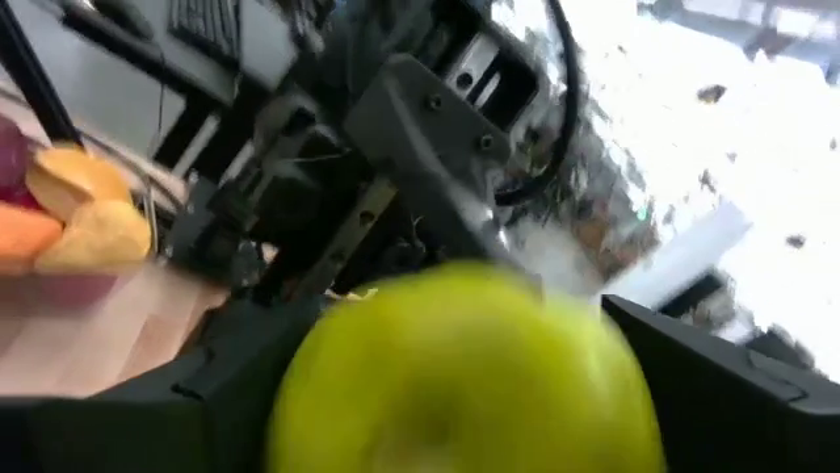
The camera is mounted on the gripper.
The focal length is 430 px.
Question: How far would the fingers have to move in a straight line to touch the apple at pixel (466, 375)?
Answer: I estimate 3.3 centimeters.

